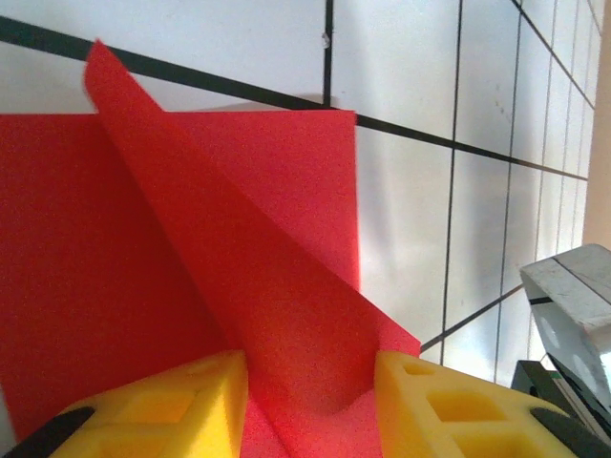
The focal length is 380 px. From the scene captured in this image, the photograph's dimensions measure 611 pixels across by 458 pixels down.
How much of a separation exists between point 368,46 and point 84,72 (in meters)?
0.096

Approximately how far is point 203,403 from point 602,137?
0.714 meters

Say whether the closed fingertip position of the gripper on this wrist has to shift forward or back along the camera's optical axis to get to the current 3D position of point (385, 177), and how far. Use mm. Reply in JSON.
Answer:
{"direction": "forward", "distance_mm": 53}

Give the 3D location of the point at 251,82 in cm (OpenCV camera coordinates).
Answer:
(-1.3, -3.8, 9.7)

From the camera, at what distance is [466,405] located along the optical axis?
72mm

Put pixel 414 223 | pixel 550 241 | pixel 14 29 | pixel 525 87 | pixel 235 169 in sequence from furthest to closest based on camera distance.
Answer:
1. pixel 550 241
2. pixel 525 87
3. pixel 414 223
4. pixel 235 169
5. pixel 14 29

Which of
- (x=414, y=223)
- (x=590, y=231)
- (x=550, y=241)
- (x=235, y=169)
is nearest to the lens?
(x=235, y=169)

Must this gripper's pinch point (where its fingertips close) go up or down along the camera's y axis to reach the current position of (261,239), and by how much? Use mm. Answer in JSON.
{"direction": "up", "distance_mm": 33}

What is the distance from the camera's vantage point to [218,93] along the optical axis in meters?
0.090

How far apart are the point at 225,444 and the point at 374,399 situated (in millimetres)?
37

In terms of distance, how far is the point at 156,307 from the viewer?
81 millimetres

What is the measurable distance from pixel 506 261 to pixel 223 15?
0.862ft

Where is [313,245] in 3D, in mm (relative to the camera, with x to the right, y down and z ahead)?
(3, 4, 117)

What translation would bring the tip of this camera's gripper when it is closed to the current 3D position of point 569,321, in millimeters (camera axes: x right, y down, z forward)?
(69, -10, 6)

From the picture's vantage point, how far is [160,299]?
81mm

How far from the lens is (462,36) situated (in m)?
0.188

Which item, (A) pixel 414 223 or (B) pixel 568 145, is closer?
(A) pixel 414 223

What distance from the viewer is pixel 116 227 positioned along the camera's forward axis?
7.5 cm

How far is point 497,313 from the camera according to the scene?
0.889ft

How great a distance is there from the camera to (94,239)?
2.85 inches

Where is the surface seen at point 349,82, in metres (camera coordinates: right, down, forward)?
(0.015, -0.050, 0.126)

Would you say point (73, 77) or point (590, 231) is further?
point (590, 231)

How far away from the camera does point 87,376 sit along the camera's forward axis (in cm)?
7.3

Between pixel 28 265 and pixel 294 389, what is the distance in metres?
0.060

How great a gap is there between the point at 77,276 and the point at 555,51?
41.2cm

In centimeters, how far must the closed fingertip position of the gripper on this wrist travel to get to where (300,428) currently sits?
1.6

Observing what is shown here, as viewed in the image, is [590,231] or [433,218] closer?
[433,218]
